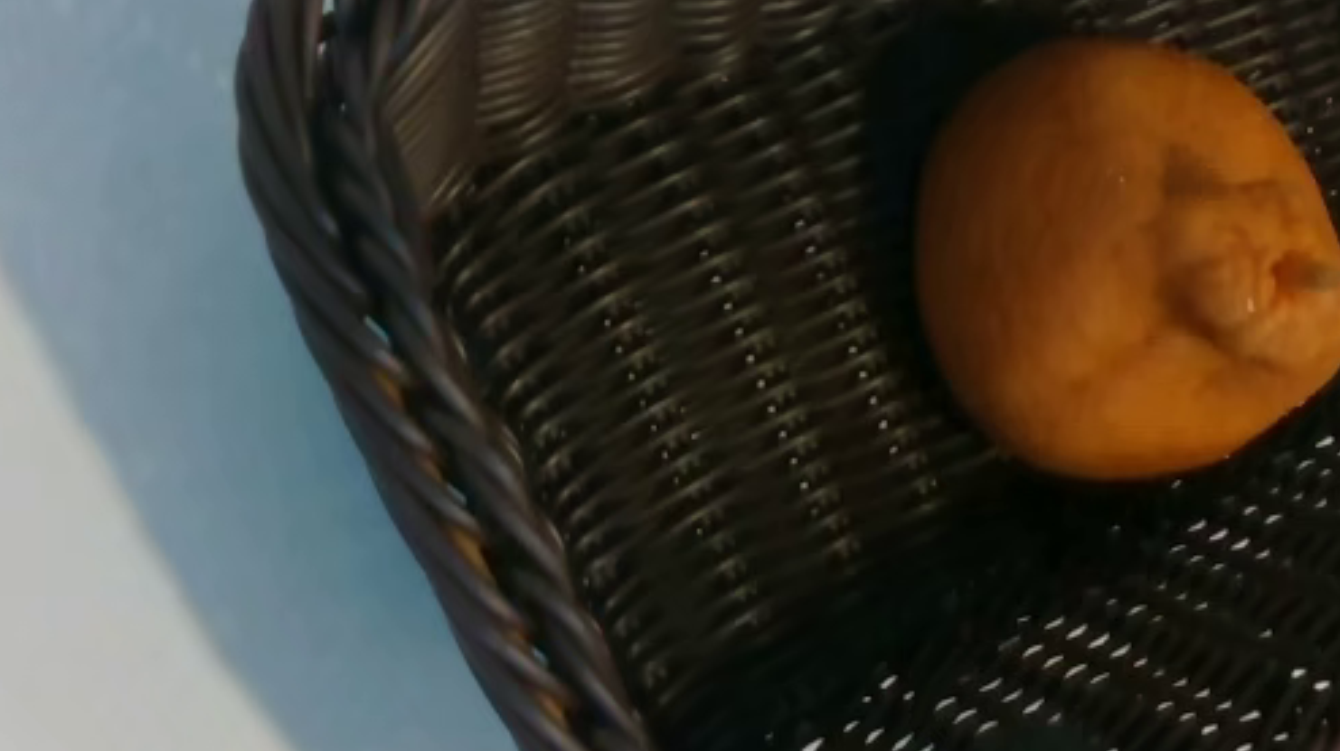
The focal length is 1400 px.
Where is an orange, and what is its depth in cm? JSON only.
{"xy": [1132, 258], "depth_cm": 28.8}
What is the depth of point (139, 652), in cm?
26.3
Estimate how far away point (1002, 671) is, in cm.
31.1
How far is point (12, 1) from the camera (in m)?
0.244
